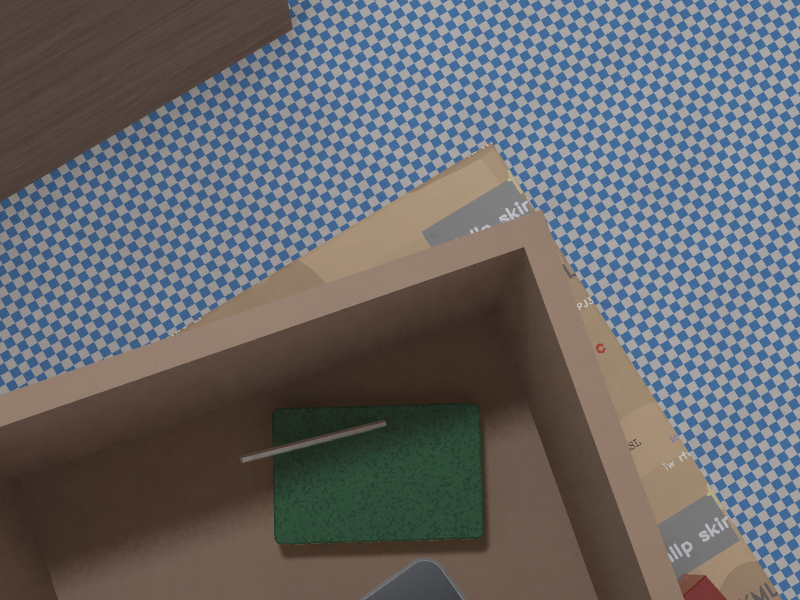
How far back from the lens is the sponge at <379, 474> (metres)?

0.964

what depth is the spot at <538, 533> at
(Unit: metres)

0.987

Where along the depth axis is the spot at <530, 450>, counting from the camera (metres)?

0.993

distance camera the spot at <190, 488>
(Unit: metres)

0.989

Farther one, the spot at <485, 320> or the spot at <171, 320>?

spot at <171, 320>

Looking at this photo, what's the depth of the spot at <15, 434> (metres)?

0.816

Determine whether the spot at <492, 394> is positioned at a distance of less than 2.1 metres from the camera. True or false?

True

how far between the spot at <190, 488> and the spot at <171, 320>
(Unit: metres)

0.698

